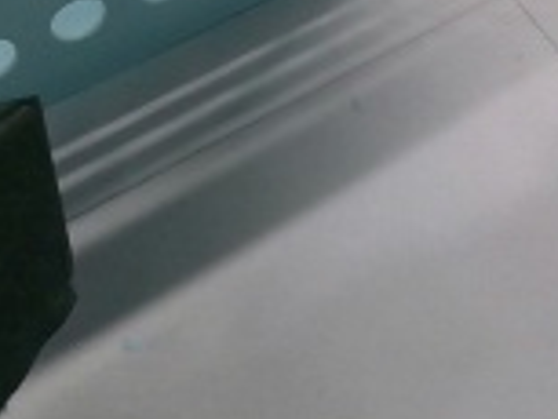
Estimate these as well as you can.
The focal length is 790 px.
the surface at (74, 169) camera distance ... 5.7 in.
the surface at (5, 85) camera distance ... 5.3 in.
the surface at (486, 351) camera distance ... 5.2 in.
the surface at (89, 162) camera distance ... 5.7 in.
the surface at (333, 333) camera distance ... 5.2 in.
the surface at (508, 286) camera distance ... 5.3 in.
